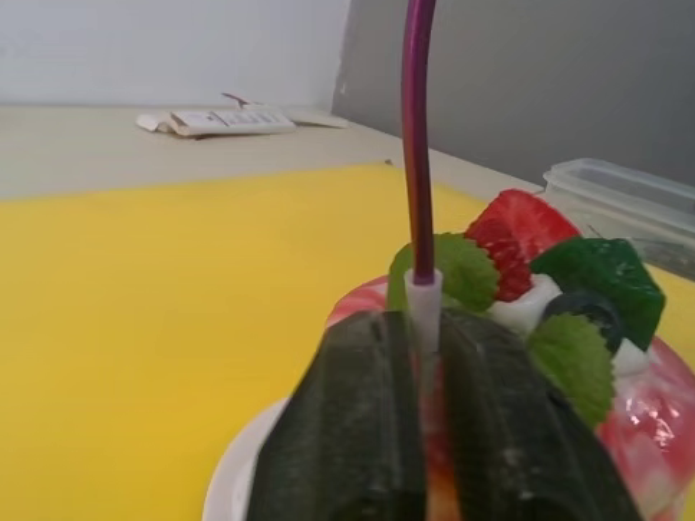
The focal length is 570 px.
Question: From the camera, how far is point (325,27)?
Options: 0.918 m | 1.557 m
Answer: 0.918 m

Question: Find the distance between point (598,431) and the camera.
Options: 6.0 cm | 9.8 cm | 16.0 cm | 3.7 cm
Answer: 9.8 cm

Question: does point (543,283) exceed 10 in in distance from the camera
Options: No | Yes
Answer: No

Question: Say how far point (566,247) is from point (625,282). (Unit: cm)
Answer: 1.4 cm

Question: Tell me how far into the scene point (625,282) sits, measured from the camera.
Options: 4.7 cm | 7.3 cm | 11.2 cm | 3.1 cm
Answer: 11.2 cm

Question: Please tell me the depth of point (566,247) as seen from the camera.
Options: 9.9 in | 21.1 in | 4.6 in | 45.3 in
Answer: 4.6 in

